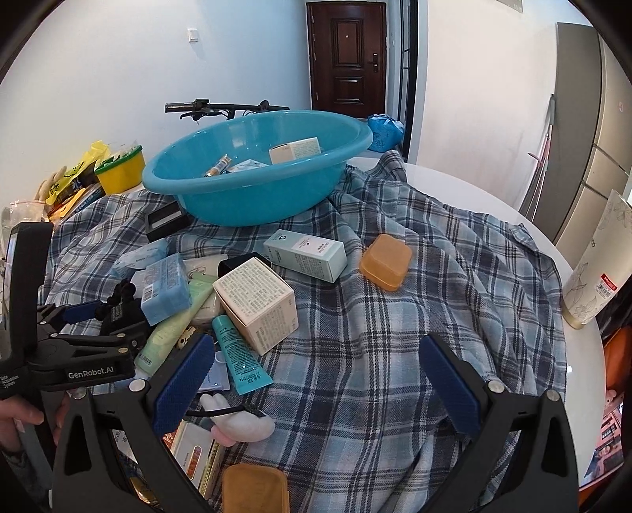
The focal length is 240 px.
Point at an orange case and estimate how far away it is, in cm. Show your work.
Pixel: (385, 261)
Endpoints: (364, 251), (407, 272)
Apparent size = sqrt((407 - 364)^2 + (272 - 251)^2) = 48 px
Actual size ≈ 4.1 cm
Distance from the camera = focal length * actual size / apparent size = 240 * 4.1 / 48 = 20.5 cm
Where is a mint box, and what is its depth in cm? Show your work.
Pixel: (304, 255)
Endpoints: (299, 273), (310, 235)
Apparent size = sqrt((310 - 299)^2 + (273 - 235)^2) = 40 px
Actual size ≈ 3.7 cm
Distance from the camera = focal length * actual size / apparent size = 240 * 3.7 / 40 = 22.2 cm
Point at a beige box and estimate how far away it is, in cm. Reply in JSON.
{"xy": [257, 304], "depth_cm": 15.8}
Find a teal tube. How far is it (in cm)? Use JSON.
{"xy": [241, 359], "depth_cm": 16.8}
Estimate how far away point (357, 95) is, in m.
3.150
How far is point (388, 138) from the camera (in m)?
2.231
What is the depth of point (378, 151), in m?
2.378
